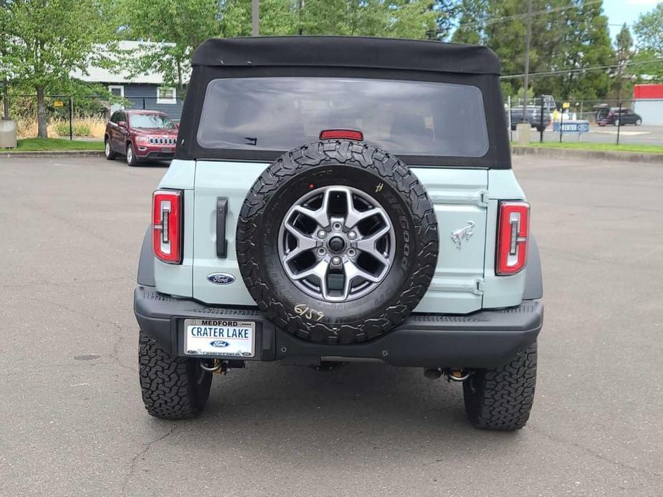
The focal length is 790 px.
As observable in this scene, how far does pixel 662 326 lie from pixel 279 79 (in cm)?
403

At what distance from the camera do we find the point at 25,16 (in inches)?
965

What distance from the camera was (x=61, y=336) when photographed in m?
5.78

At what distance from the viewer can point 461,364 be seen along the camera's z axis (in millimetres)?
3703

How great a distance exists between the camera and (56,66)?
2552cm

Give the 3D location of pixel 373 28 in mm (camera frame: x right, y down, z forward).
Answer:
(1677, -8890, 32000)

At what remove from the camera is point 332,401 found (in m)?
4.65

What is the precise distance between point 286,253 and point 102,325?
3059 millimetres

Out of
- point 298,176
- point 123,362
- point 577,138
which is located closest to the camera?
point 298,176

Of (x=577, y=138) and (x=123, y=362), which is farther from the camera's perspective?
(x=577, y=138)

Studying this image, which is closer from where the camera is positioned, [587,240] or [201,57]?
[201,57]

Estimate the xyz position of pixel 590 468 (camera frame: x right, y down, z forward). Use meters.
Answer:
(1.23, 1.04, 3.75)

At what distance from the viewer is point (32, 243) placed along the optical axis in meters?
9.55

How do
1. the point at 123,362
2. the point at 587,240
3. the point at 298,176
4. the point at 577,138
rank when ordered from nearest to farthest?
the point at 298,176
the point at 123,362
the point at 587,240
the point at 577,138

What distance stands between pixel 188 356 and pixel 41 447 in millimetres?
898

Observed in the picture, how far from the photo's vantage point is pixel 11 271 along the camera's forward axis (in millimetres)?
7953

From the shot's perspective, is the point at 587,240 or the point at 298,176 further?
the point at 587,240

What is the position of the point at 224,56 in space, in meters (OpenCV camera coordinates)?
(-0.52, -0.94, 3.89)

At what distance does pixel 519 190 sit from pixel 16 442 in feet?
9.05

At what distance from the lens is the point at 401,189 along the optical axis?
340 centimetres

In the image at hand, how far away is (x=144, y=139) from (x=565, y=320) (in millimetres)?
17620

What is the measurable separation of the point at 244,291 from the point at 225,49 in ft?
3.91

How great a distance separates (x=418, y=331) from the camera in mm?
3639
